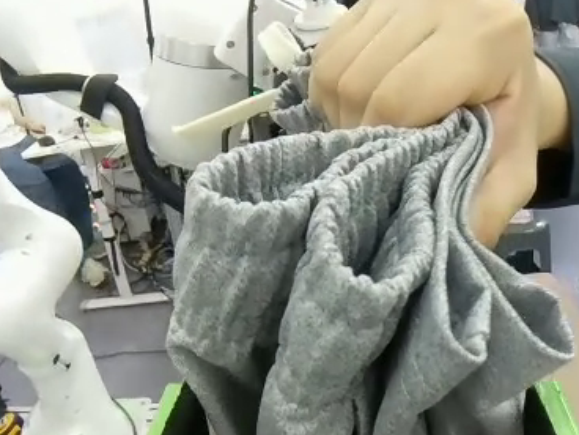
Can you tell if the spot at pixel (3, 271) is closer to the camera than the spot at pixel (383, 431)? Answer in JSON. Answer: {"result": false}
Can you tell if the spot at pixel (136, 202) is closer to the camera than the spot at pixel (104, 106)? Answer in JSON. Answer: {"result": false}
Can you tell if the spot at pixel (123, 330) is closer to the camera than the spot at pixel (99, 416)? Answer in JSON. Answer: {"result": false}
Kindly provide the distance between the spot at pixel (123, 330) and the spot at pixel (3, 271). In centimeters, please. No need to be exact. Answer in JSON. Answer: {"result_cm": 195}
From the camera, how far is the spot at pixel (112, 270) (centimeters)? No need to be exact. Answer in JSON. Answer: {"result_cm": 261}
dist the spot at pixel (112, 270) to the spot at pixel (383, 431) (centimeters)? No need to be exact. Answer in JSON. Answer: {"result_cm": 265}
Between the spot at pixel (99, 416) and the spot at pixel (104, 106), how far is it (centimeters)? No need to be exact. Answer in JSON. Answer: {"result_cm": 49}
